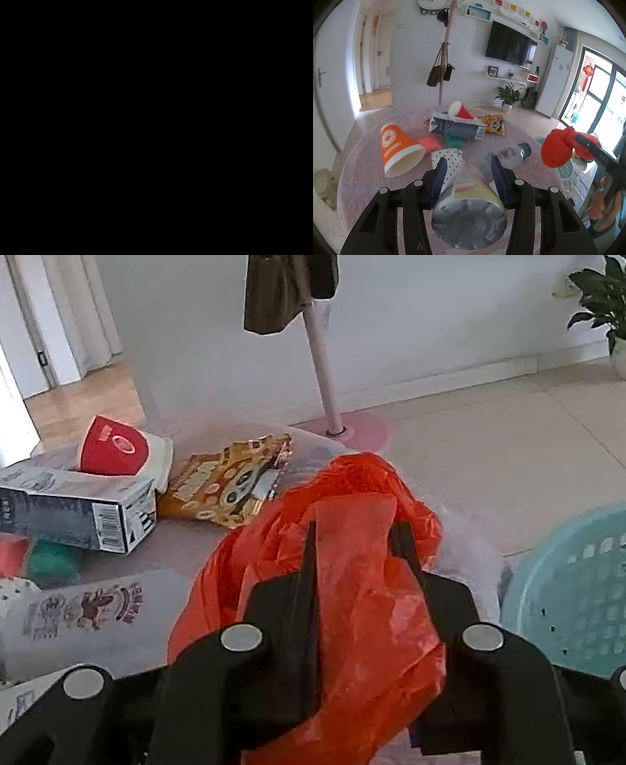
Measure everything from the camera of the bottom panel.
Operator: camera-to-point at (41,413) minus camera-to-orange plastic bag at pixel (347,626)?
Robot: ~270 centimeters.
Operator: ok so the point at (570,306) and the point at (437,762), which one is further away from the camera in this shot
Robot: The point at (570,306).
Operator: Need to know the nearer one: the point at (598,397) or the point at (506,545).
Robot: The point at (506,545).
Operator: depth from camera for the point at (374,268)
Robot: ~162 centimeters.
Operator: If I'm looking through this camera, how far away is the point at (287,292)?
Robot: ~140 centimeters.
